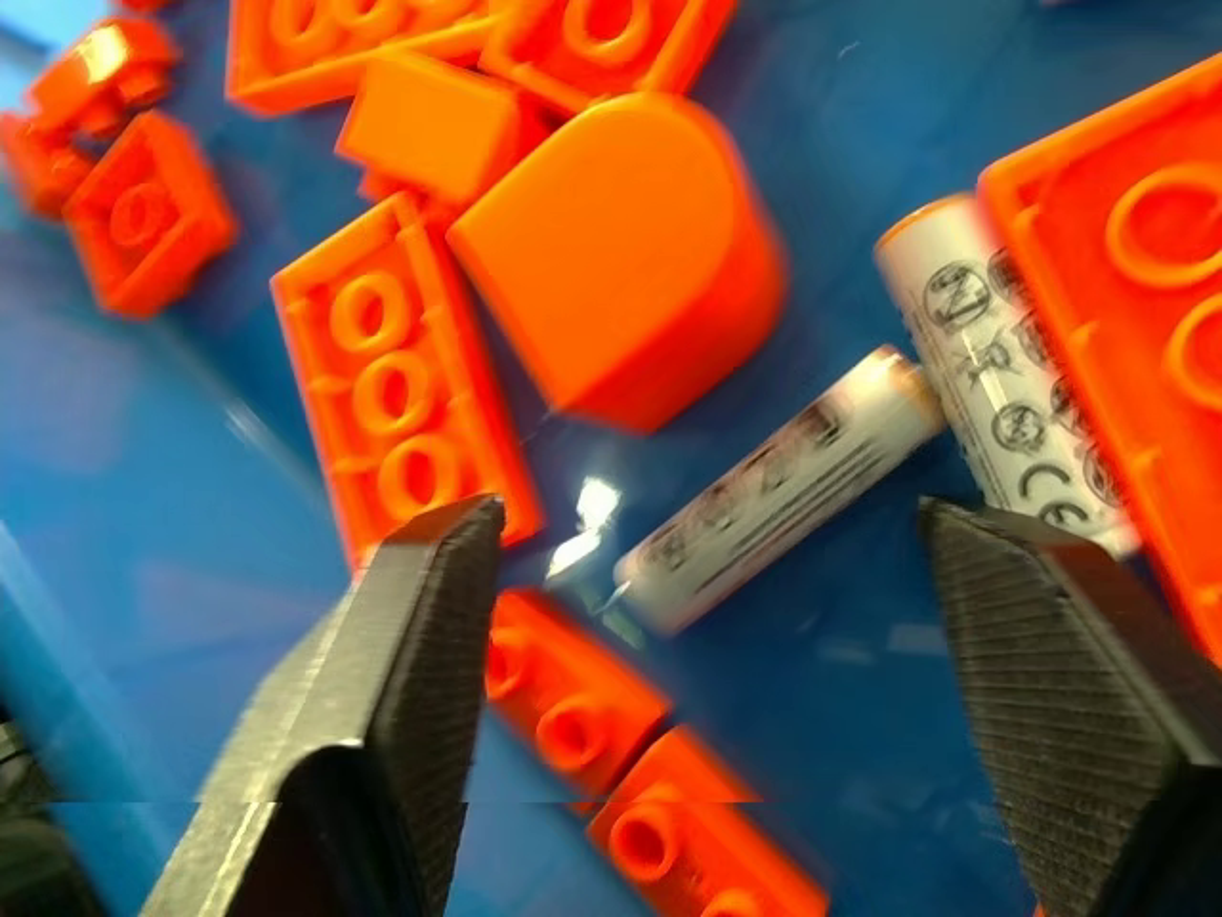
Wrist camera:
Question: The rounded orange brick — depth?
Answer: 9.3 cm or so.

